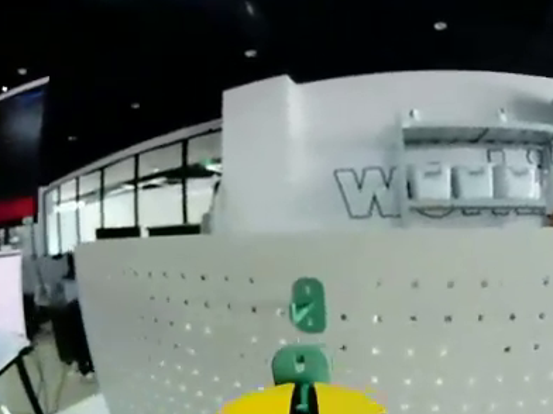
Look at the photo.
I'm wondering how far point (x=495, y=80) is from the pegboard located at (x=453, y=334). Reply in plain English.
Around 2.998 m.
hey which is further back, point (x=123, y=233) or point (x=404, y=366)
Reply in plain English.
Point (x=123, y=233) is the farther one.
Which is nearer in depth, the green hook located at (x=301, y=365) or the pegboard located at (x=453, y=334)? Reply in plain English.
The green hook is nearer the lens.
